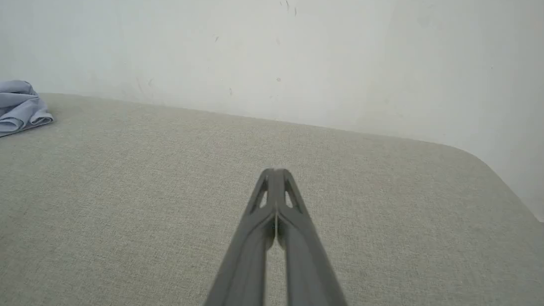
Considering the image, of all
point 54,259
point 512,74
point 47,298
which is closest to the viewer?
point 47,298

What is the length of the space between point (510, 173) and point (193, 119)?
0.821 meters

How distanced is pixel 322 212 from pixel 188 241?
154 mm

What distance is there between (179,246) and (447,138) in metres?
0.664

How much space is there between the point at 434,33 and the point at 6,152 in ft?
2.564

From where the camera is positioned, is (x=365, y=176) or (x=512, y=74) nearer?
(x=365, y=176)

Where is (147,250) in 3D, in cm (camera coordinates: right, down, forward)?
(-12.3, 9.6, 24.6)

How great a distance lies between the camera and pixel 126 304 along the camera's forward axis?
0.702ft

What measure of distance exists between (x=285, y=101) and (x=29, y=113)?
50.5 centimetres

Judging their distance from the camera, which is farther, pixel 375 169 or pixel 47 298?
pixel 375 169

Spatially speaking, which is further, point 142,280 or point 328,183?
point 328,183

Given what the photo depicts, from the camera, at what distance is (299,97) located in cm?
62.3

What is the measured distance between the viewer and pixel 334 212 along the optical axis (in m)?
0.300

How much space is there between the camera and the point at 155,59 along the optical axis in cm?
63.1

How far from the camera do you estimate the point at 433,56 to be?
510 millimetres

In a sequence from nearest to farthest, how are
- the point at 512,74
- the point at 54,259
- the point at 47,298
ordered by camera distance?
the point at 47,298
the point at 54,259
the point at 512,74

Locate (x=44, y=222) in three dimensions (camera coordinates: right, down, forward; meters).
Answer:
(-0.245, 0.075, 0.262)

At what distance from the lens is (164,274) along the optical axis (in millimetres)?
231

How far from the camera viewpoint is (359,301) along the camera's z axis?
0.736 feet

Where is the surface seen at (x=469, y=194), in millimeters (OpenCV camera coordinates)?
(296, 62, 358)

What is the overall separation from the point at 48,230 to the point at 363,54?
0.601m

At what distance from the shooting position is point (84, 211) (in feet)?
0.905

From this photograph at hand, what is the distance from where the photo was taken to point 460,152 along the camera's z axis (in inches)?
18.88
